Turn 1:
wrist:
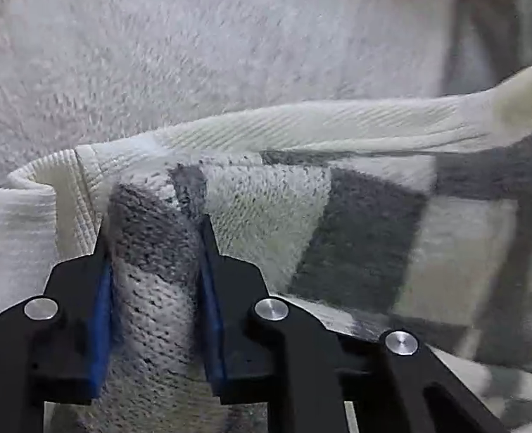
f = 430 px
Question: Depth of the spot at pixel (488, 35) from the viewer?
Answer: 8.7in

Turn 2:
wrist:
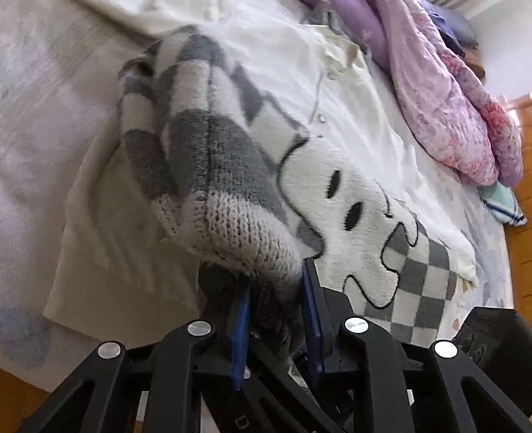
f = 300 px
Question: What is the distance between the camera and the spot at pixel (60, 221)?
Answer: 7.6in

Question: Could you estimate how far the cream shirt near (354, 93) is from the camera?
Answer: 19.9in

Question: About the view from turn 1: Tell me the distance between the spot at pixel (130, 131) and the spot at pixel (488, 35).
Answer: 8.5in

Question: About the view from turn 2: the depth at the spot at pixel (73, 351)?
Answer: 6.8in

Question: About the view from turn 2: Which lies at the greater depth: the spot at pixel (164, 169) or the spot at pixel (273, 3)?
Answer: the spot at pixel (273, 3)

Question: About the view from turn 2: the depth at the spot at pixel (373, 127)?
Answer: 20.3in

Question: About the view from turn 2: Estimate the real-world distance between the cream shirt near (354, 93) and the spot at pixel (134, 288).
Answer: 19.4in

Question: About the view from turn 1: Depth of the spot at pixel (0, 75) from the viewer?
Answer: 5.7in

